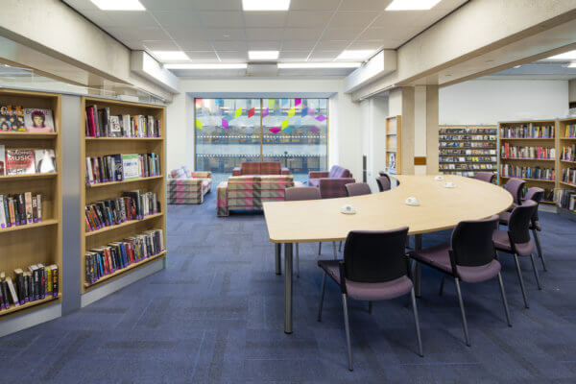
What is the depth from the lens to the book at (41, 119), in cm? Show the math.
Edge pixels: (24, 120), (54, 120)
Physical size parallel to the image plane ≈ 23.9 cm
Apparent size = 54 - 24 = 30 px
Focal length ≈ 350 px
Depth = focal length * physical size / apparent size = 350 * 23.9 / 30 = 278.8 cm
